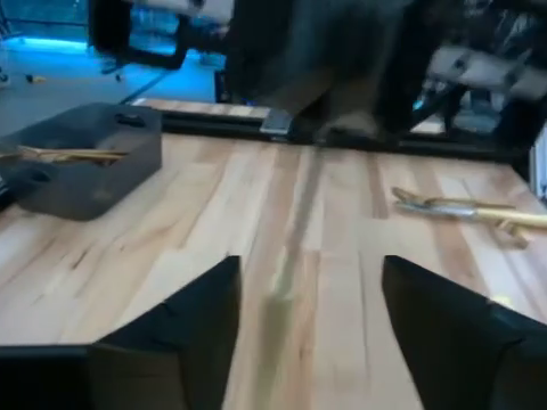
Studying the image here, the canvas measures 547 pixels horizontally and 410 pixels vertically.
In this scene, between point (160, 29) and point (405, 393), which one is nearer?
point (160, 29)

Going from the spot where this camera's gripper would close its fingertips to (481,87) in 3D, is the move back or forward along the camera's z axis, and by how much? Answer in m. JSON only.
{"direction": "forward", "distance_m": 0.039}

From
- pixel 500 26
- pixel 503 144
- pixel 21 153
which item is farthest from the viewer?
pixel 21 153

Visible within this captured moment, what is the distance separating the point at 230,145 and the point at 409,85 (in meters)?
0.547

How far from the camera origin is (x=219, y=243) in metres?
0.427

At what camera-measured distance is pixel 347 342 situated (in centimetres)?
31.8

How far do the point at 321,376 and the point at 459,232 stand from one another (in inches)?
10.97

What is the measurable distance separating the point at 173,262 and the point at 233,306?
32.5cm

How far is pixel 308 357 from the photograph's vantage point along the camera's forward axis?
305mm

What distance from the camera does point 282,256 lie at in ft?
1.348

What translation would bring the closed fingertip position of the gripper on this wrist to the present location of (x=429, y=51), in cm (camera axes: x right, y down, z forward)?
(4.1, -7.3, 1.6)

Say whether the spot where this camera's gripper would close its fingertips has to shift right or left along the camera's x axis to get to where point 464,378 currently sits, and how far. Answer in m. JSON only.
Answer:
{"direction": "right", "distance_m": 0.024}

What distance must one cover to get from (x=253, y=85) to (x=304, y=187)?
0.418m

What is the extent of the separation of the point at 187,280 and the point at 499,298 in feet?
1.036

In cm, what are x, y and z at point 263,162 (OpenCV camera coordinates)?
(-1.6, -7.0, 60.7)

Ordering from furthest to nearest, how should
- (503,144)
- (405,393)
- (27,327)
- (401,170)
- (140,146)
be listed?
(401,170)
(140,146)
(27,327)
(405,393)
(503,144)

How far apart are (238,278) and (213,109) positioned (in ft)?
2.396

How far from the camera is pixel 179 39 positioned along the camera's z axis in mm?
154

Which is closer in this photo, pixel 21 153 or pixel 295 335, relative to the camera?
pixel 295 335

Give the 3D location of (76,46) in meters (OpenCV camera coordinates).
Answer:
(-2.183, -1.767, 4.120)

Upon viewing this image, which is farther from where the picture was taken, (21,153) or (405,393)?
(21,153)

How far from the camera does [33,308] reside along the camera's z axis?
339 millimetres

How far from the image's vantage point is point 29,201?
0.457 m

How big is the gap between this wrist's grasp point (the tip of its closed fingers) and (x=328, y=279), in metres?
0.284

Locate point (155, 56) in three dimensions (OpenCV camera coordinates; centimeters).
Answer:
(-5.1, -6.4, 15.9)

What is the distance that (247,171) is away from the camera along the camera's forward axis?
1.908ft

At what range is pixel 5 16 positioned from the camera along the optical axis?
3941mm
